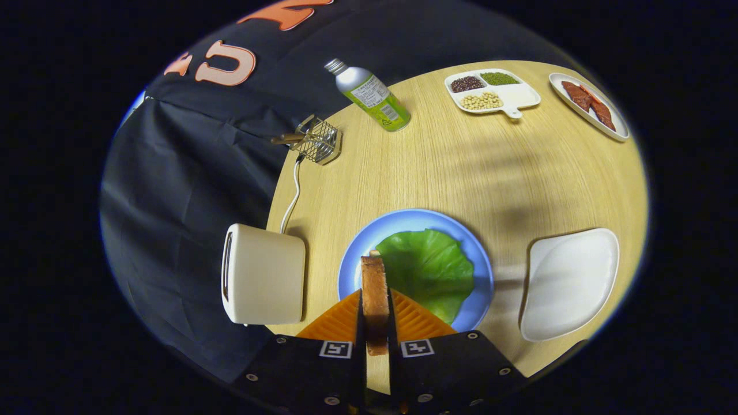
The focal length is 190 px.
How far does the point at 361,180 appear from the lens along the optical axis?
34.5cm

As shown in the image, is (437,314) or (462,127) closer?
(437,314)

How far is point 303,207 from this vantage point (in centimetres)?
44.6

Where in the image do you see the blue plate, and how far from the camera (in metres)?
(415, 222), 0.227 metres

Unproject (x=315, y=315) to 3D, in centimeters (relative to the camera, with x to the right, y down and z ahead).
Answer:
(-11.4, 22.4, 30.7)

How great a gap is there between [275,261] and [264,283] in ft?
0.171

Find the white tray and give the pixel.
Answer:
(571, 282)

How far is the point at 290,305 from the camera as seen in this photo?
0.305 meters

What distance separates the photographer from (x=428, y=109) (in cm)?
29.6

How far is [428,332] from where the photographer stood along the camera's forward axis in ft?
0.257

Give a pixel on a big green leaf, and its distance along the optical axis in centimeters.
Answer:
[429,271], 18.7 centimeters

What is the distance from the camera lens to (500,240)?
0.173 m

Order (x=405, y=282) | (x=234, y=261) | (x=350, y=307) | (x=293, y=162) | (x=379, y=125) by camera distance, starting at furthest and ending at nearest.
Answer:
(x=293, y=162)
(x=379, y=125)
(x=234, y=261)
(x=405, y=282)
(x=350, y=307)

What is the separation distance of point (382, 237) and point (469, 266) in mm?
124

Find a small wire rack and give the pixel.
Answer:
[317, 141]

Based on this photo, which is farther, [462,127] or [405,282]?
[462,127]

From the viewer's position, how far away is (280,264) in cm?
31.0

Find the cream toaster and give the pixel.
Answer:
[265,274]

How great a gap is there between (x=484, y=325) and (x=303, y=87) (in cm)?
85.8

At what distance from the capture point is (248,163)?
2.591 feet

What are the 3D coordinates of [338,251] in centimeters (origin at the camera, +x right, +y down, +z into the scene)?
(-6.2, 7.2, 32.2)

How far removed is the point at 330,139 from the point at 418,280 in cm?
39.3

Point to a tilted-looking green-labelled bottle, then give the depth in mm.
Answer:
[369,95], 237 mm
